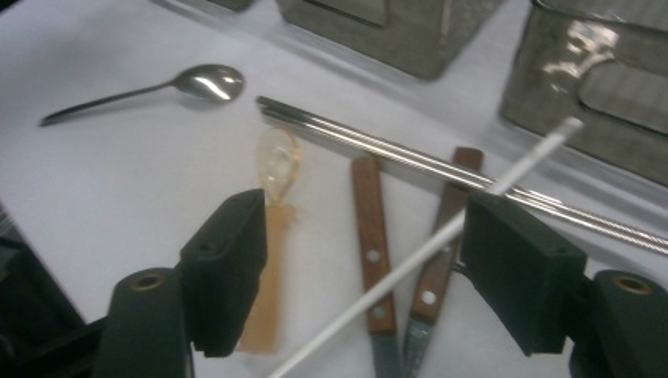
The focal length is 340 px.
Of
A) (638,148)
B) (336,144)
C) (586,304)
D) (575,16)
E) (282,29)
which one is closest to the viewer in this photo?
(586,304)

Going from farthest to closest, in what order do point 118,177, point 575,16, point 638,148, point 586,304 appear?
point 118,177
point 638,148
point 575,16
point 586,304

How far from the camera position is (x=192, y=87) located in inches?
10.17

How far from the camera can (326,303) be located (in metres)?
0.18

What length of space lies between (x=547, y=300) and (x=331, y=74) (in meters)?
0.22

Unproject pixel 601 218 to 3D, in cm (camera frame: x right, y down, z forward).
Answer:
(13.5, 1.4, 17.1)

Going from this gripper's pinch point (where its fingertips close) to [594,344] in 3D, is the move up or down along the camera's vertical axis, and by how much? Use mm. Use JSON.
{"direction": "down", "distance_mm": 19}

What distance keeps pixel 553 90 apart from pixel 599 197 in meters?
0.06

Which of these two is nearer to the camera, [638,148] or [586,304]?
[586,304]

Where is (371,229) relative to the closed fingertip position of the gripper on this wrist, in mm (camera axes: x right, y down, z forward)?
(11, 12, 68)

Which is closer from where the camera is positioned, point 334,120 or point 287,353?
point 287,353

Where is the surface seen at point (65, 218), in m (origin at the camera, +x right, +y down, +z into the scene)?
(-0.185, 0.019, 0.235)

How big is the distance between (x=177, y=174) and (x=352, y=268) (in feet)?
0.45

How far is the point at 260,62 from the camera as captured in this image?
271mm

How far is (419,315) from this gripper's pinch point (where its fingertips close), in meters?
0.07

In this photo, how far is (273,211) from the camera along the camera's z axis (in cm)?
19.6

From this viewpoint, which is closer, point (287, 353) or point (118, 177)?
point (287, 353)

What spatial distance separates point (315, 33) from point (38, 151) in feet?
0.79

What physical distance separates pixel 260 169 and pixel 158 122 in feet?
0.34

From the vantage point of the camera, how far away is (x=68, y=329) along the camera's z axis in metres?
0.26

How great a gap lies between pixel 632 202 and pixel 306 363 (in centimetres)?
18.2

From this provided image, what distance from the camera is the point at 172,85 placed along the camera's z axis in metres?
0.26

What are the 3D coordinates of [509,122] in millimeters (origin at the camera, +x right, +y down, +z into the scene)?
(105, -41, 202)

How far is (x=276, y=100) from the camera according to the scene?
250 mm

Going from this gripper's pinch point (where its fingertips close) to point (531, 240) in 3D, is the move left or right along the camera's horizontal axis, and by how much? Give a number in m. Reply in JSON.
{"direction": "right", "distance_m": 0.033}

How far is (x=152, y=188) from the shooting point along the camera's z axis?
0.23 meters

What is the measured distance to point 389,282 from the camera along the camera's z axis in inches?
6.44
